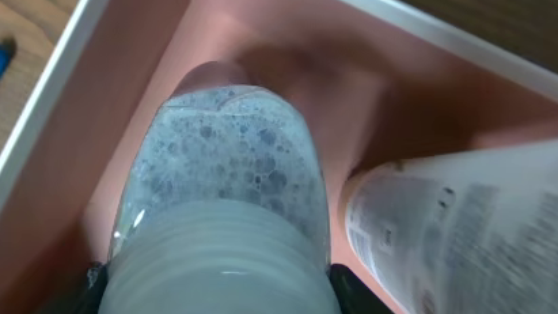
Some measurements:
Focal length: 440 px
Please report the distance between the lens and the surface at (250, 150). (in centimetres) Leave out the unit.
10
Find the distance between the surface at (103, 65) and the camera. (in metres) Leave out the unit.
0.15
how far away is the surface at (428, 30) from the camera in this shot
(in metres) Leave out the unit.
0.13
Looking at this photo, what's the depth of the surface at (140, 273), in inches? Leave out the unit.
3
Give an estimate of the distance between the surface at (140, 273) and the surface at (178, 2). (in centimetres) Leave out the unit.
15
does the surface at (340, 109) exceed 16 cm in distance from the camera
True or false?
true
